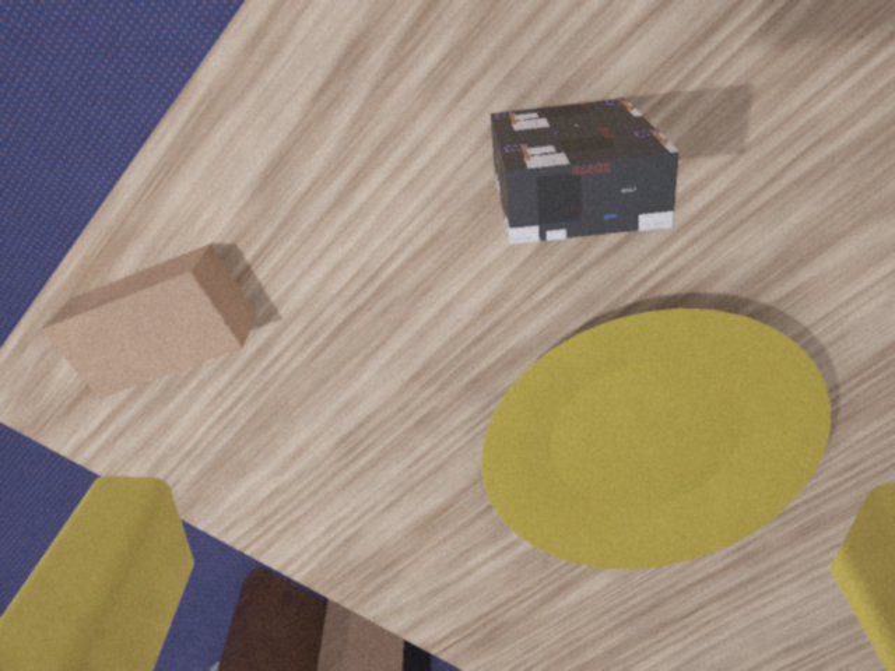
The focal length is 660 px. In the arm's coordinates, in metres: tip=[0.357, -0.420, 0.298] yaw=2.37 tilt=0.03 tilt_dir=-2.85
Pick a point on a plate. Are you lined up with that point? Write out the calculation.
Plate: at (656, 439)
Going straight down, the gripper lands at: (459, 84)
Offset right in the picture: about 0.138 m
Offset up in the picture: about -0.227 m
Picture right, in the arm's axes = (cos(yaw), sin(yaw)) = (cos(2.37), sin(2.37)) = (-0.717, 0.697)
Picture up, in the arm's axes = (-sin(yaw), cos(yaw)) = (-0.697, -0.717)
Move = offset right * picture right + offset up * picture up = 0.138 * (-0.717, 0.697) + (-0.227) * (-0.697, -0.717) = (0.059, 0.259) m
New position = tip + move = (0.357, -0.420) + (0.059, 0.259) = (0.416, -0.161) m
Length of the move = sqrt(0.059^2 + 0.259^2) = 0.266 m
Lined up (within 0.02 m)? 0.266 >= 0.02, so no
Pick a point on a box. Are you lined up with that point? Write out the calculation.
Box: at (582, 171)
Going straight down, the gripper lands at: (459, 84)
Offset right in the picture: about 0.046 m
Offset up in the picture: about -0.013 m
Picture right, in the arm's axes = (cos(yaw), sin(yaw)) = (cos(2.37), sin(2.37)) = (-0.717, 0.697)
Picture up, in the arm's axes = (-sin(yaw), cos(yaw)) = (-0.697, -0.717)
Move = offset right * picture right + offset up * picture up = 0.046 * (-0.717, 0.697) + (-0.013) * (-0.697, -0.717) = (-0.024, 0.041) m
New position = tip + move = (0.357, -0.420) + (-0.024, 0.041) = (0.333, -0.379) m
Length of the move = sqrt((-0.024)^2 + 0.041^2) = 0.048 m
Lined up (within 0.02 m)? 0.048 >= 0.02, so no
